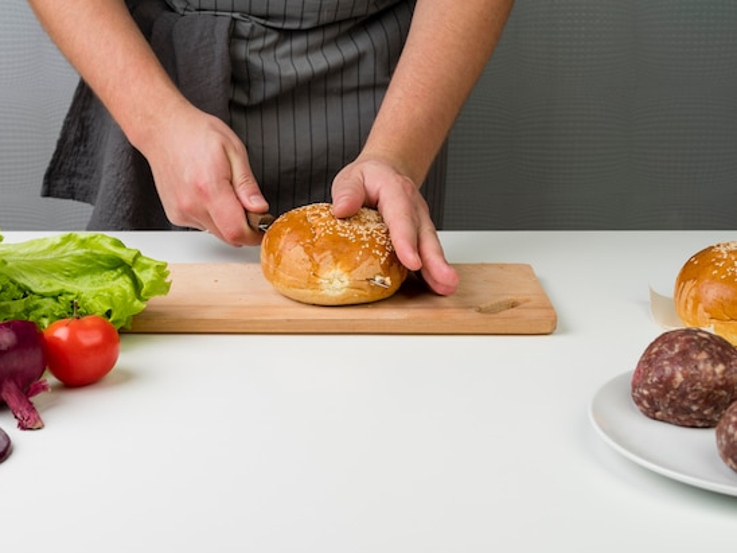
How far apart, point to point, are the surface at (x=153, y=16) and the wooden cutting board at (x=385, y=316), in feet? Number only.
1.8
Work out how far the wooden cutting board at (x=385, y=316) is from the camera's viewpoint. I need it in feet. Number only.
4.2
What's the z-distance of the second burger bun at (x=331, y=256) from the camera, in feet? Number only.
4.2
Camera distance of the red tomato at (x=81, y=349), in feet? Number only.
3.8
